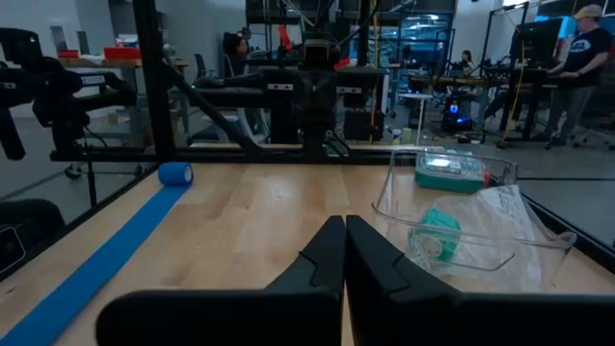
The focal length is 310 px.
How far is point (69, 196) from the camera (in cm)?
238.5
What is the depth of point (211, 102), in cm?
113.4
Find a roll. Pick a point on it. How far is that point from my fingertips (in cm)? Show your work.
Where the fingertips would meet: pixel (340, 227), depth ≈ 10.9 cm
Roll: pixel (176, 176), depth ≈ 60.3 cm
Ahead = object depth - fingertip depth = 60.3 - 10.9 = 49.4 cm
Right of the fingertips ≈ -27.0 cm
Down from the fingertips ≈ -1.5 cm
Total distance = √(ahead² + right² + down²) = √(49.4² + (-27.0)² + (-1.5)²) = 56.3 cm
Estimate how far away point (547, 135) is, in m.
4.121
